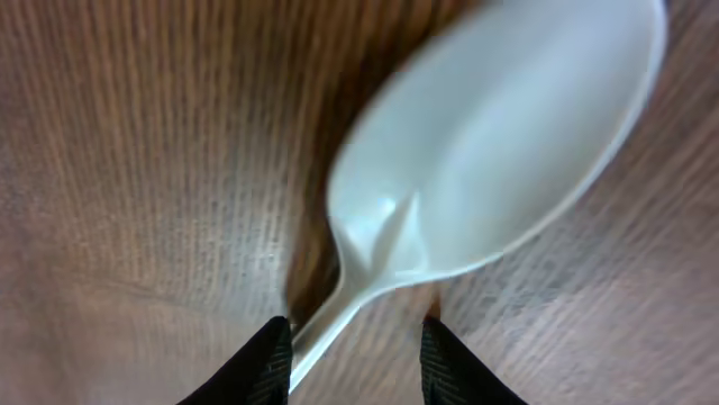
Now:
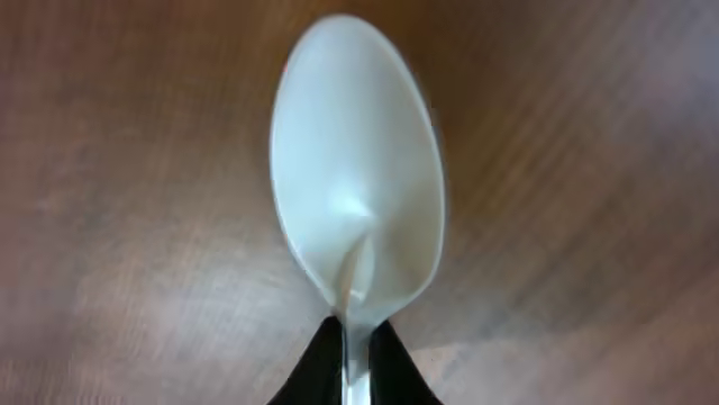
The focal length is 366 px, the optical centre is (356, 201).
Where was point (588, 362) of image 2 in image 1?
[688, 100]
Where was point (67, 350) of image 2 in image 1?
[45, 282]
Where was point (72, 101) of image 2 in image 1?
out of view
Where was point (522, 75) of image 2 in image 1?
out of view
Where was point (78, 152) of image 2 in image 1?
out of view
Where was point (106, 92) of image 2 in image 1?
out of view
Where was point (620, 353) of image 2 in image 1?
out of view
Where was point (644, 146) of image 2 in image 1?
out of view
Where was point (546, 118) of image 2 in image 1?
out of view
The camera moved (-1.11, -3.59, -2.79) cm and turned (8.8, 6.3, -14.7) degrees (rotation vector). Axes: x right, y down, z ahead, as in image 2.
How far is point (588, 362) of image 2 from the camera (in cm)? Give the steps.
Match in image 1: (688, 100)
Lens distortion: small
With the camera's turn undone = (688, 100) rotated by (-8.8, -6.3, 14.7) degrees = (624, 237)
Shift in y = 237 − 362 = -125 px
Pixels from centre = 237 − 201 = 36 px
Depth = (focal length × move down − pixels from centre × move ahead) ÷ shift = (366 × (-3.59) − 36 × (-2.79)) ÷ (-125) = (-1313.94 − (-100.44)) ÷ (-125) = -1213.5 ÷ (-125) = 9.7 cm
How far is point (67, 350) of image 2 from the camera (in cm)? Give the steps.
Match in image 1: (45, 282)
Lens distortion: small
With the camera's turn undone = (45, 282) rotated by (-8.8, -6.3, 14.7) degrees = (-64, 254)
Shift in x = -64 − 67 = -131 px
Pixels from centre = -64 − 356 = -420 px
Depth = (focal length × move right − pixels from centre × move ahead) ÷ shift = (366 × (-1.11) − (-420) × (-2.79)) ÷ (-131) = (-406.26 − 1171.8) ÷ (-131) = -1578.06 ÷ (-131) = 12.0 cm
